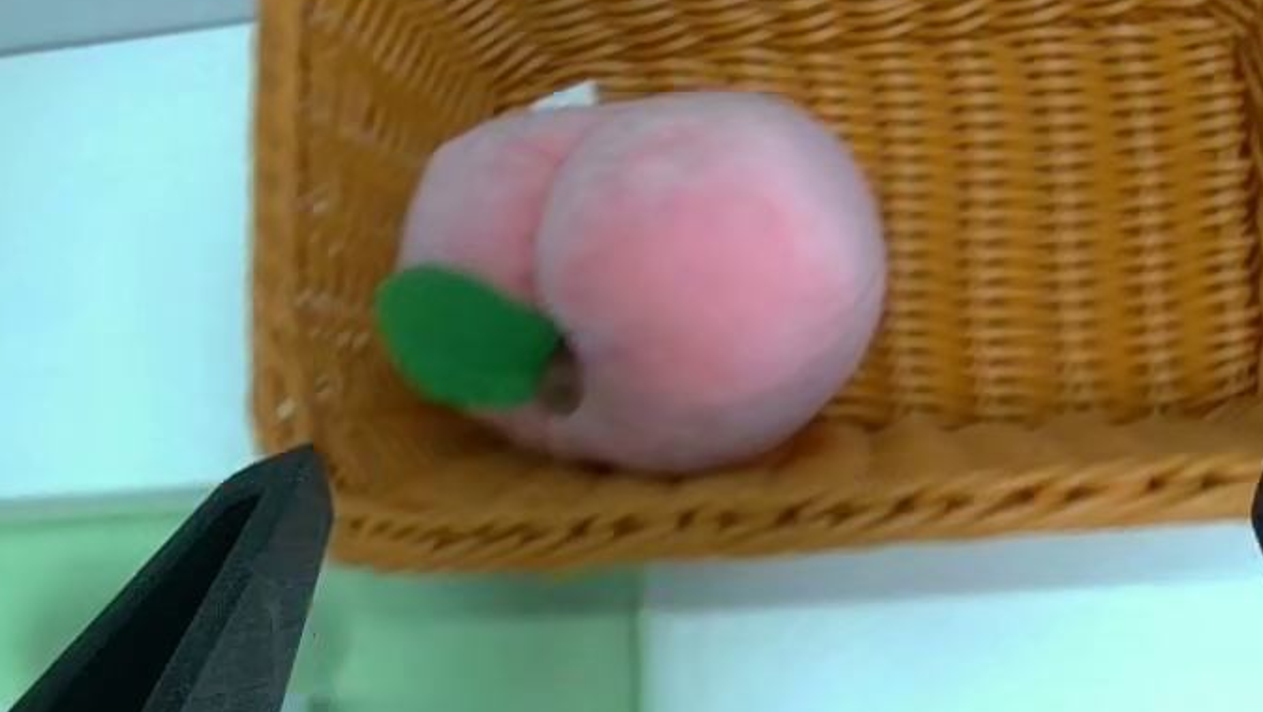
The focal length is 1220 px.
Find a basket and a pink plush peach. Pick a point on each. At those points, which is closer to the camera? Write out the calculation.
Basket: at (1162, 70), depth: about 35.2 cm
Pink plush peach: at (637, 286), depth: about 25.9 cm
Comparison: 25.9 < 35.2
Closer: pink plush peach
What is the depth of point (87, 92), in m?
0.42
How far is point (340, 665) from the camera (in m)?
0.38
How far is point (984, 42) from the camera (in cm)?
36.5
